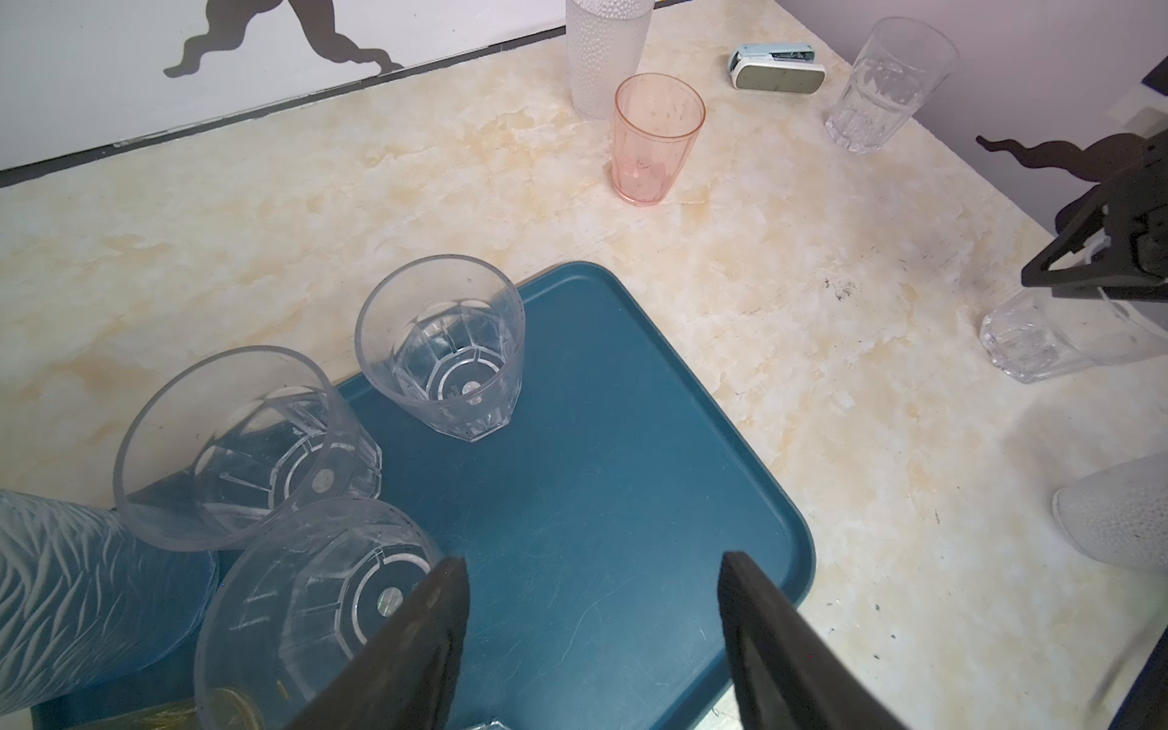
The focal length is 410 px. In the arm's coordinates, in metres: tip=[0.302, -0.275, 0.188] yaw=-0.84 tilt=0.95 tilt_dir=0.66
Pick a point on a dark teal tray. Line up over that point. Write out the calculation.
Dark teal tray: pixel (600, 474)
Where the gripper would land: (561, 579)
Gap right in the image ≈ 0.025 m
Gap up in the image ≈ 0.058 m
Image right, in the arm's axes = (cos(yaw), sin(yaw)) = (cos(-0.84), sin(-0.84)) = (0.667, -0.745)
Image up, in the arm's axes = (-sin(yaw), cos(yaw)) = (0.745, 0.667)
Move = gap right * image right + gap up * image up = 0.025 * (0.667, -0.745) + 0.058 * (0.745, 0.667) = (0.060, 0.020) m
New position = tip + move = (0.302, -0.275) + (0.060, 0.020) = (0.362, -0.255) m
Length of the move = sqrt(0.060^2 + 0.020^2) = 0.063 m
Lined up before the move (within 0.02 m)? 0.063 >= 0.02, so no
